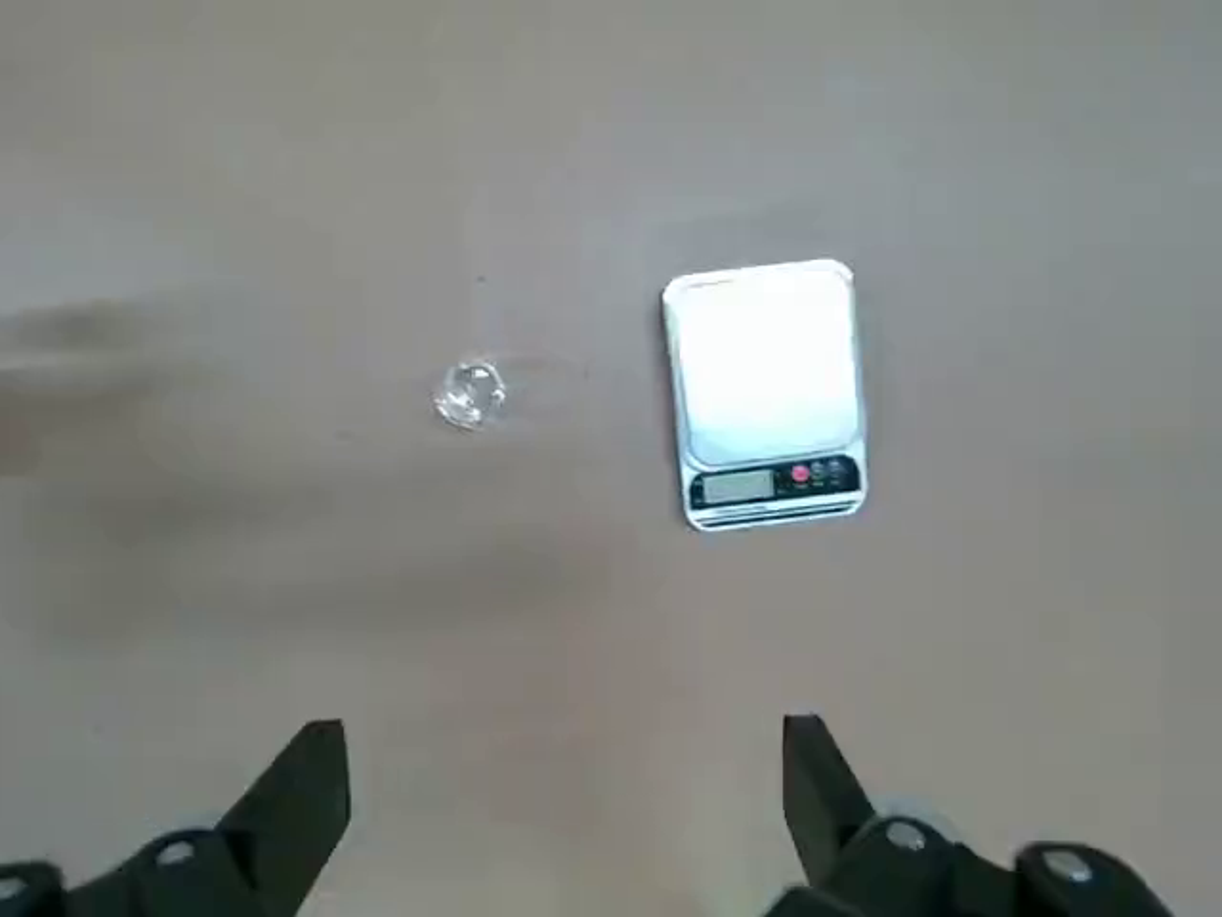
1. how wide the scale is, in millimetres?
143
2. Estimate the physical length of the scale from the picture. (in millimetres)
202
